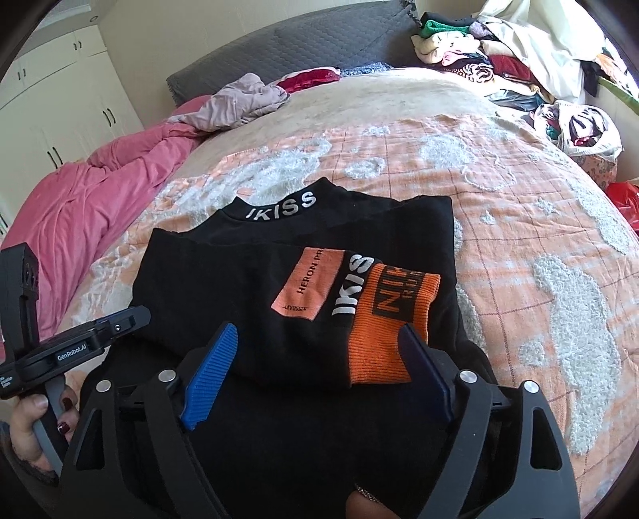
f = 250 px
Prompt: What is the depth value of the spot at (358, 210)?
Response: 25.6 centimetres

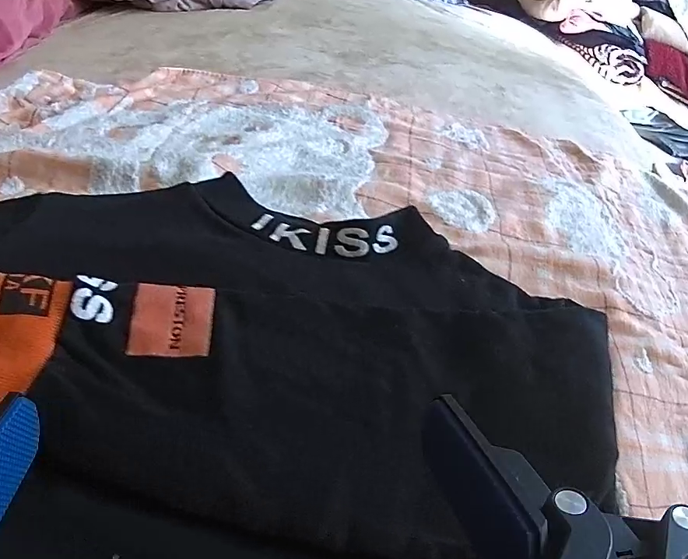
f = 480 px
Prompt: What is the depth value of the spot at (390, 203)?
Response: 36.8 centimetres

